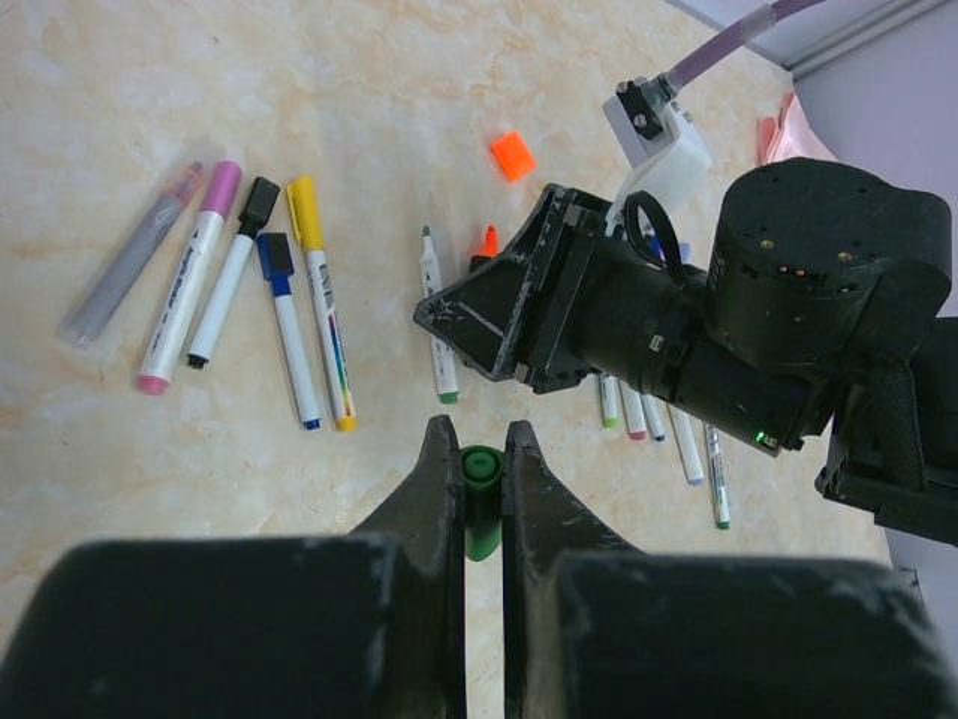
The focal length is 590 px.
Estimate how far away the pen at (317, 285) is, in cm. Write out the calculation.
Physical size ≈ 13.8 cm
Edge pixels: (298, 179), (344, 430)
Size in the image = sqrt((344 - 298)^2 + (430 - 179)^2) = 255 px
Depth = focal length * physical size / size in the image = 590 * 13.8 / 255 = 31.9 cm
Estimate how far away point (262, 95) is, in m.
0.322
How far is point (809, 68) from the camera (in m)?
0.835
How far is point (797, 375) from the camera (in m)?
0.224
